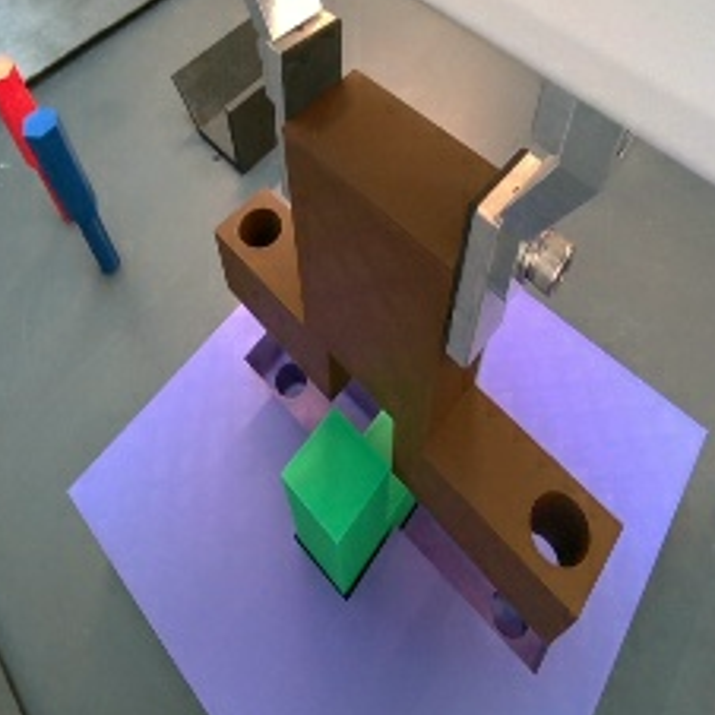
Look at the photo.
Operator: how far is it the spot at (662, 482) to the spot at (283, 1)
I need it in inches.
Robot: about 9.1 inches
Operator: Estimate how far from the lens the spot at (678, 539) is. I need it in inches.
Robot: about 11.1 inches
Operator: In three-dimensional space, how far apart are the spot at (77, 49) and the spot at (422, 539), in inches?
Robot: about 19.9 inches
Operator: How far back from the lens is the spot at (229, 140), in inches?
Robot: about 16.7 inches
